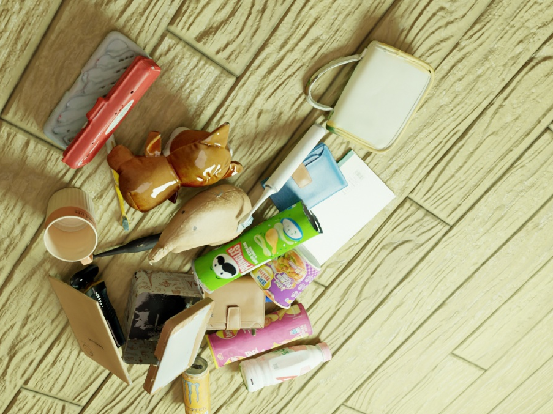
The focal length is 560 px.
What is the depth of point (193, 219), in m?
0.885
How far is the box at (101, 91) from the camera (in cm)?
84.7
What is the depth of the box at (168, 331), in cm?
104.2
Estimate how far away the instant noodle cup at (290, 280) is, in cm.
105.1
